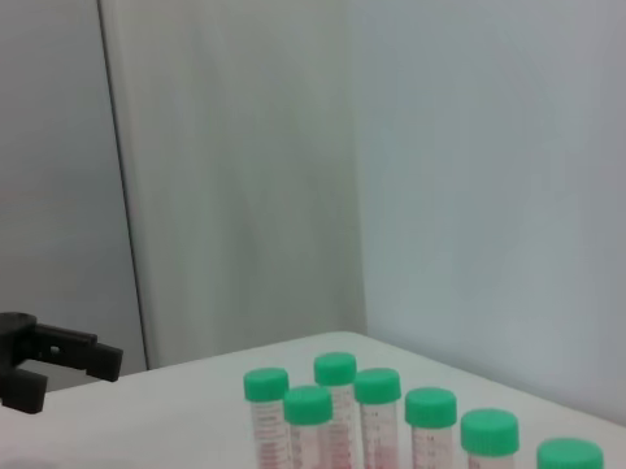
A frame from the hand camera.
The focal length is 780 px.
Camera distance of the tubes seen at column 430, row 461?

about 31.6 centimeters

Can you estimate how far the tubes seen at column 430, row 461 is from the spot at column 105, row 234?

about 146.5 centimeters

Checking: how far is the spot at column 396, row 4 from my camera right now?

about 75.2 centimeters

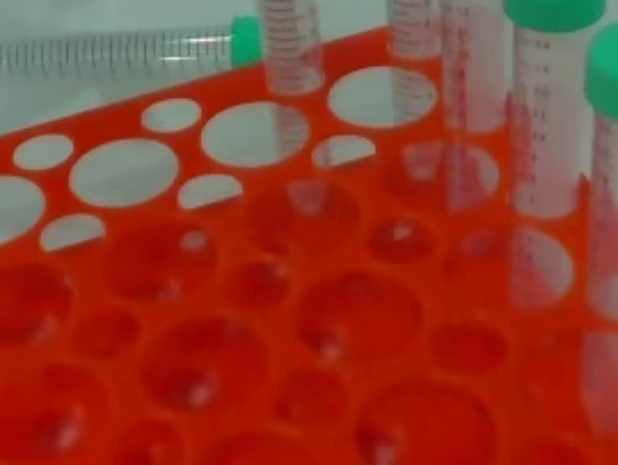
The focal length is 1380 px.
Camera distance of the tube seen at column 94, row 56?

about 50.8 centimeters

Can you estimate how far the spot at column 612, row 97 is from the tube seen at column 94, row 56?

about 27.7 centimeters

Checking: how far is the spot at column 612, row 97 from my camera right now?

about 27.1 centimeters

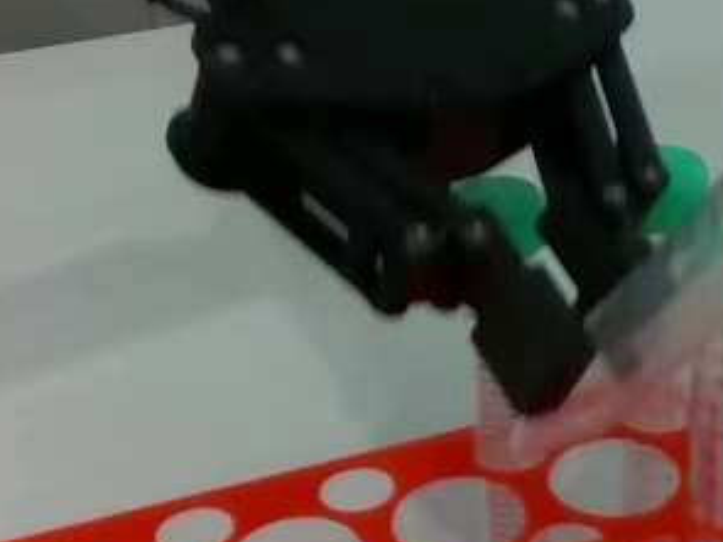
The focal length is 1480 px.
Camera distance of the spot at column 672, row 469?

about 33.0 centimeters

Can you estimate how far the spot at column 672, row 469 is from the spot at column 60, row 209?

about 33.5 centimeters

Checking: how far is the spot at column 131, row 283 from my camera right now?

about 54.5 centimeters

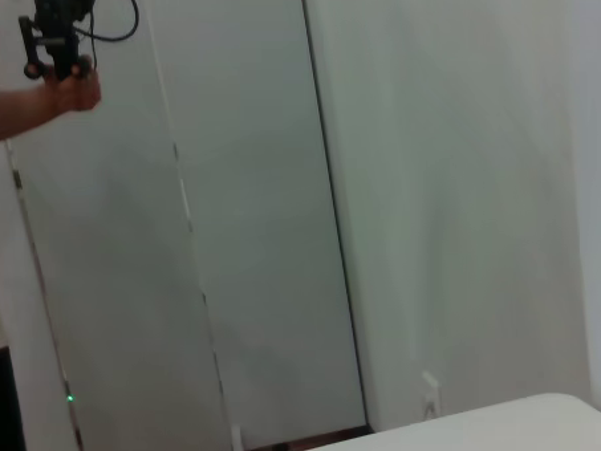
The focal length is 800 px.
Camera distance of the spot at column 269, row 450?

about 176.5 centimeters

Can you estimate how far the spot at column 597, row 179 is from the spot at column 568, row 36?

about 12.1 centimeters

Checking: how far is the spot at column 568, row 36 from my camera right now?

about 66.4 centimeters

